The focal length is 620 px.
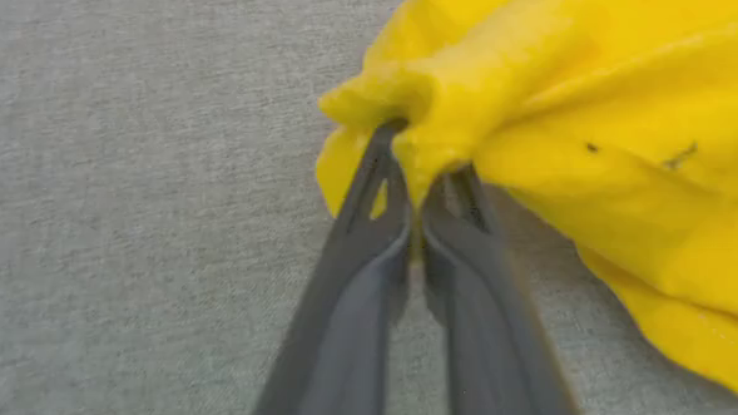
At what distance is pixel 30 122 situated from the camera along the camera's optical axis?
0.175 meters

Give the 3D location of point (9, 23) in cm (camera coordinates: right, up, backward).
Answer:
(-11.7, 6.0, -19.5)

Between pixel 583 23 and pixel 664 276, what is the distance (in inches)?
2.38

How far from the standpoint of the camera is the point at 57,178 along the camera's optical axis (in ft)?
0.547

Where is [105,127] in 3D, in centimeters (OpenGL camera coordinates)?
(-7.4, 2.3, -17.4)

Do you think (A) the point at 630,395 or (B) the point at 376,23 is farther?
(B) the point at 376,23

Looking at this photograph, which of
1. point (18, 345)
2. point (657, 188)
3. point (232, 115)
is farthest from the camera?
point (232, 115)

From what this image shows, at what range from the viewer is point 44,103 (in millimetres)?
178

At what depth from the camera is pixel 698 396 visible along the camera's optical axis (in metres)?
0.141

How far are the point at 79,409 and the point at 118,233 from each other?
0.040 m

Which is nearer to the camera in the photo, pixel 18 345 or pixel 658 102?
pixel 658 102

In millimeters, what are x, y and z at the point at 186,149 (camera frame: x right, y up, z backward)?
(-50, 16, -170)

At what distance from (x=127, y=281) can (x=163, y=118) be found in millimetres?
48

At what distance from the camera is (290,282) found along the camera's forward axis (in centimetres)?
15.2

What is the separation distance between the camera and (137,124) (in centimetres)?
17.4

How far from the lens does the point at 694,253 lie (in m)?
0.144

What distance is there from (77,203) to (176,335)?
0.046 meters

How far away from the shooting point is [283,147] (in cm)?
17.0

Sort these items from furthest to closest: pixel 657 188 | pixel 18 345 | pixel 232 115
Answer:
pixel 232 115
pixel 18 345
pixel 657 188

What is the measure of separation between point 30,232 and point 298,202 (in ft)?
0.221

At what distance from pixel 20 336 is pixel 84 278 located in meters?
0.018

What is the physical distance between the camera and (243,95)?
0.178 meters

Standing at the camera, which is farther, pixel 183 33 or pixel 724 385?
pixel 183 33
